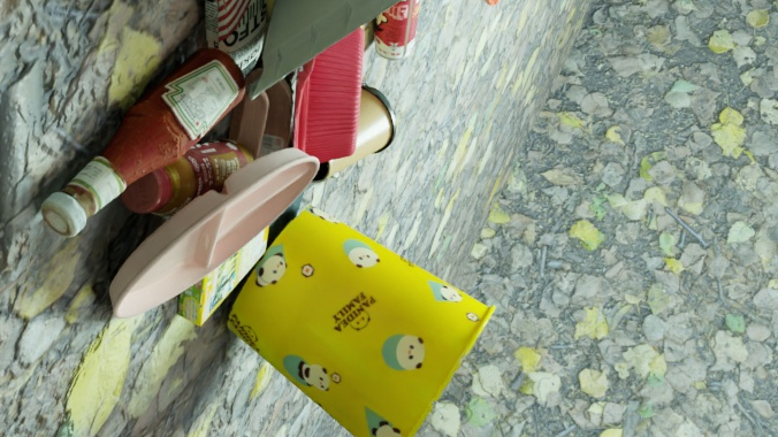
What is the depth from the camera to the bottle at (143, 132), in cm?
83.8
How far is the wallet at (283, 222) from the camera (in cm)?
129.0
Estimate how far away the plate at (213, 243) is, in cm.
96.2
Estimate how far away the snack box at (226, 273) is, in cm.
114.5
